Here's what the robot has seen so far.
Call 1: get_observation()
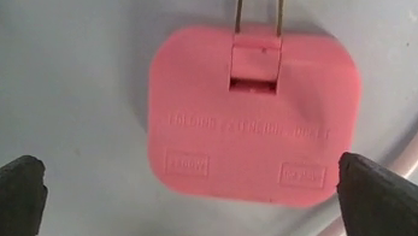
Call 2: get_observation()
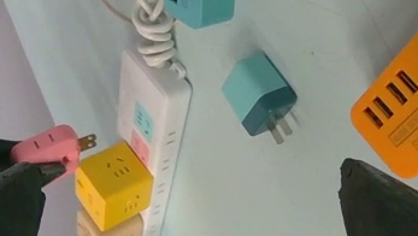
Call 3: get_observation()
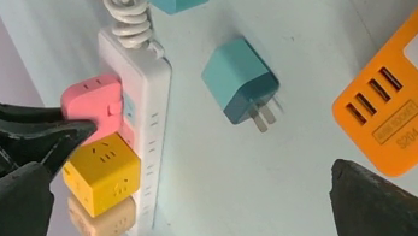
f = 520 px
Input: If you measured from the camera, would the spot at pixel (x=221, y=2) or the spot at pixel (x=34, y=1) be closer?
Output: the spot at pixel (x=221, y=2)
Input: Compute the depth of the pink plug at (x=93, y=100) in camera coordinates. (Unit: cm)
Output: approx. 46.2 centimetres
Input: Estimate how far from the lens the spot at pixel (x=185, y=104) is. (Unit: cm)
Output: approx. 46.3 centimetres
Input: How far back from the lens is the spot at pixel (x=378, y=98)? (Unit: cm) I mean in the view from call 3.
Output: approx. 24.4 centimetres
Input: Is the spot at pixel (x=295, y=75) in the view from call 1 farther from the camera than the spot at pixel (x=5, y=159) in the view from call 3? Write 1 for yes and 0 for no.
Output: 0
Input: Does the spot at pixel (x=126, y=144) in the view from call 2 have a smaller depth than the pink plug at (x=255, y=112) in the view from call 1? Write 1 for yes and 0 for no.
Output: 0
